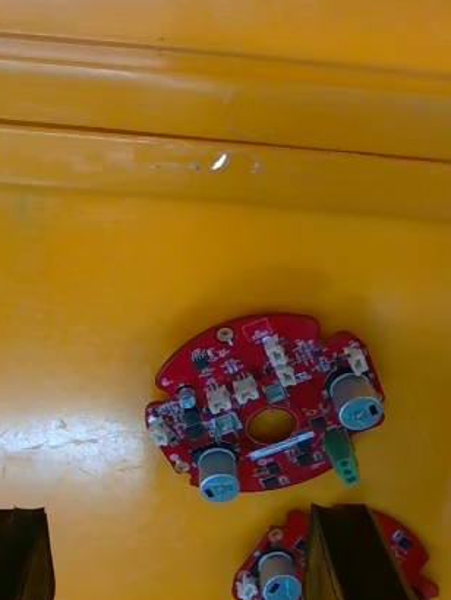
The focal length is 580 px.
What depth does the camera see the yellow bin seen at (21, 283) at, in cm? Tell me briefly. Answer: Along the camera's viewing axis, the yellow bin seen at (21, 283) is 21.8 cm out.
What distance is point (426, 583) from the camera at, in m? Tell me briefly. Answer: The estimated depth of point (426, 583) from the camera is 0.283 m.
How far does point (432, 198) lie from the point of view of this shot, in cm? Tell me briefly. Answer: The depth of point (432, 198) is 14.6 cm.
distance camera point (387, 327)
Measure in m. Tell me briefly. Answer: Looking through the camera, point (387, 327) is about 0.231 m away.
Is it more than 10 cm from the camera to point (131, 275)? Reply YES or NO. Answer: YES
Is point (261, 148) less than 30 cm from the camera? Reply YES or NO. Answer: YES
